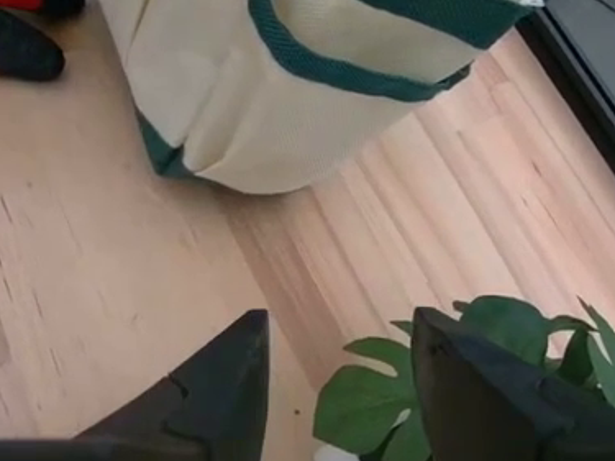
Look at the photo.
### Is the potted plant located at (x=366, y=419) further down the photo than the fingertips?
Yes.

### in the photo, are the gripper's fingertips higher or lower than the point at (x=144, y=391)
Higher.

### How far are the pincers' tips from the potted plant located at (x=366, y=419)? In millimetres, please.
53 mm.

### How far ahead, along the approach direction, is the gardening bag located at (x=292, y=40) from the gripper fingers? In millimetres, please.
95 mm.

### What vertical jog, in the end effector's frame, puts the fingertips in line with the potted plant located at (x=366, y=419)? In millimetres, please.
45 mm down.

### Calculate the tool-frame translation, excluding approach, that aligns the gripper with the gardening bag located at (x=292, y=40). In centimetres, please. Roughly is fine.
1 cm left, 6 cm up.

